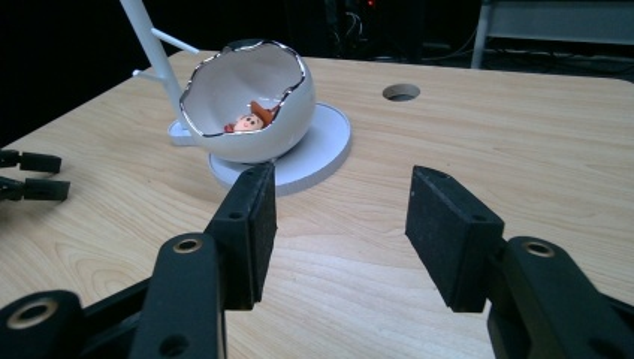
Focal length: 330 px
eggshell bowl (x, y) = (250, 102)
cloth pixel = Cloth not found
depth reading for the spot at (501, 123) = 0.354 m
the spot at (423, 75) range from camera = 0.462 m
